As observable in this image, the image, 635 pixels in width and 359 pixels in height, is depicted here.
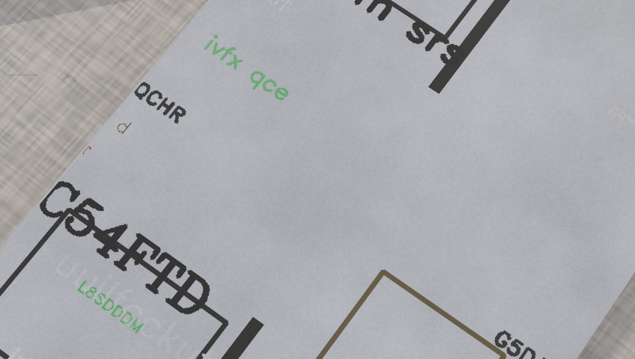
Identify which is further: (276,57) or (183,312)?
(276,57)

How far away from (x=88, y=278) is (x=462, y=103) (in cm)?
11.7

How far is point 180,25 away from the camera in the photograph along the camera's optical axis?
437mm

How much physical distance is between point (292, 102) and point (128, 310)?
0.08m

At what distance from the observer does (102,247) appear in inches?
15.65

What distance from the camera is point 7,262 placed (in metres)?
0.40

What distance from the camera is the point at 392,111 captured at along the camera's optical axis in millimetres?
413

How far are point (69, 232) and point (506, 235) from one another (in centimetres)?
12.1

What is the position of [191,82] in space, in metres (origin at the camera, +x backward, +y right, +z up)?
(-0.415, -0.036, 0.028)

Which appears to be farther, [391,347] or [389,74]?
[389,74]

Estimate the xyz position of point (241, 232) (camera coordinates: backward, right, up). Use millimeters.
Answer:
(-400, -21, -15)

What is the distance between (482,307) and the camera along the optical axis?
394 mm

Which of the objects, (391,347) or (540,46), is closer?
(391,347)

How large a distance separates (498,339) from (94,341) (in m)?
0.11

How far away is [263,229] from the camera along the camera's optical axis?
40.0 centimetres

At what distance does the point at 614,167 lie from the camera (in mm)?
409

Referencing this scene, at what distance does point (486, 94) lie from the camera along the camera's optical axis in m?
0.42

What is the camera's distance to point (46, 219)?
400 mm

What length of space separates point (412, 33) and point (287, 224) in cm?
6.9

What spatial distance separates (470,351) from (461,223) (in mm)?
36

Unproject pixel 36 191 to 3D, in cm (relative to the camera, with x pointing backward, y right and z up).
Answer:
(-41.7, -8.1, -0.3)
